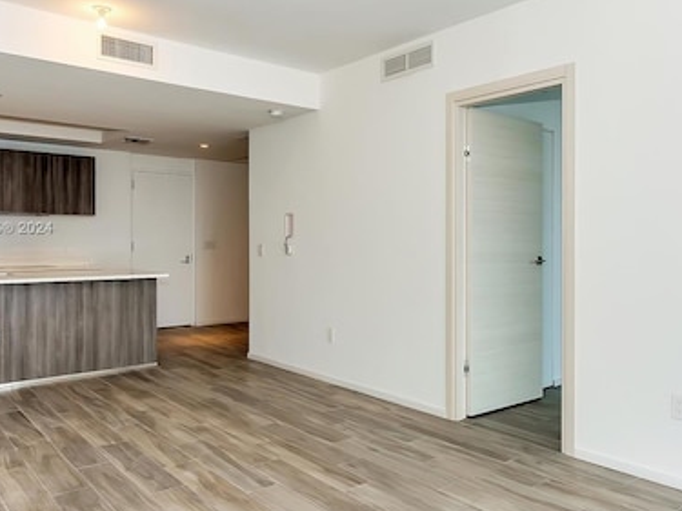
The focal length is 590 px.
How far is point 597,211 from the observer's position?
311cm

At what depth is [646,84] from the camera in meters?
2.85

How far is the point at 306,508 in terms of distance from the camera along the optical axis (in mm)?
2762

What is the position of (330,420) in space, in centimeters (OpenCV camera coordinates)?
(-6, 112, 407)

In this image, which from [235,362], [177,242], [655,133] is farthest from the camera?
[177,242]

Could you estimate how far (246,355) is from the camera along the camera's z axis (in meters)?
6.45

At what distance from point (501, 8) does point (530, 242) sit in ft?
5.70

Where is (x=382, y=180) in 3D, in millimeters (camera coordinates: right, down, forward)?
(335, -583, 4531)

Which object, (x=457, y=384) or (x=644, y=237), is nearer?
(x=644, y=237)

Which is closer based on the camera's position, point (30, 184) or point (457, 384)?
point (457, 384)

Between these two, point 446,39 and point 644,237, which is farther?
point 446,39

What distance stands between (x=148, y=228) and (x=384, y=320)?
4.69 metres

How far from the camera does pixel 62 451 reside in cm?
362

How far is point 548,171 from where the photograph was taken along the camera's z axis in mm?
4790

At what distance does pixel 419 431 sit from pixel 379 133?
223cm

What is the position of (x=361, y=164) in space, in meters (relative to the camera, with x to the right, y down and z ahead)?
(0.17, -0.74, 4.74)

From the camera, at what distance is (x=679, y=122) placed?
8.96 feet

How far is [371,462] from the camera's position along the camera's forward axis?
3.29m

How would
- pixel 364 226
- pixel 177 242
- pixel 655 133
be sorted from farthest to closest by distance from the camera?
pixel 177 242
pixel 364 226
pixel 655 133

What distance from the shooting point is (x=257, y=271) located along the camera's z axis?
6160 mm

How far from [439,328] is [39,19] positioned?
3.29 meters

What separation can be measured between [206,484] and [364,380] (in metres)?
1.90

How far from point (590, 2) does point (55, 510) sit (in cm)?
369
